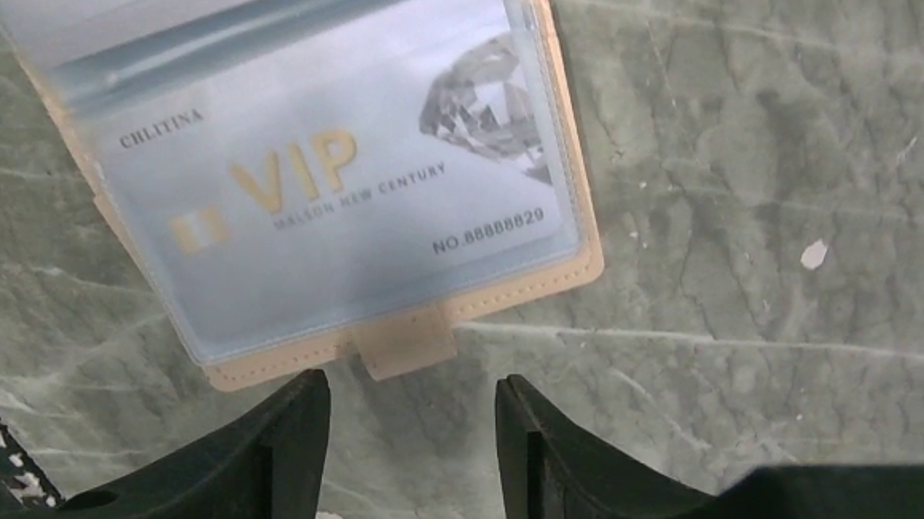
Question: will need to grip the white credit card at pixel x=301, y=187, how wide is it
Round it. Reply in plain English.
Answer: The estimated width of the white credit card at pixel x=301, y=187 is 6 cm.

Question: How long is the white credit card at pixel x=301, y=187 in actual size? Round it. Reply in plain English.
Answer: Judging from the image, the white credit card at pixel x=301, y=187 is about 9 cm long.

